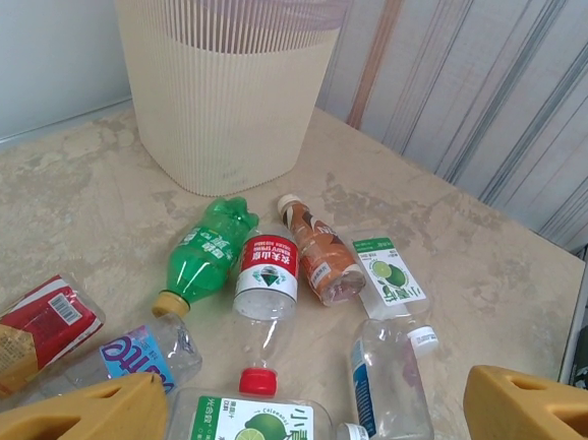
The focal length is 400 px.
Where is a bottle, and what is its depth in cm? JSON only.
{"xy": [202, 259], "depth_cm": 38.6}
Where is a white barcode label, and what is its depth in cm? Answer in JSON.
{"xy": [60, 304], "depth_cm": 31.1}
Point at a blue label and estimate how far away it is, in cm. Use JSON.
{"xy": [134, 353], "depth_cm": 29.7}
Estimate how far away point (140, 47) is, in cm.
42.2
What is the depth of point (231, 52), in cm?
38.3
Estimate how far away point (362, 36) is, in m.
0.709
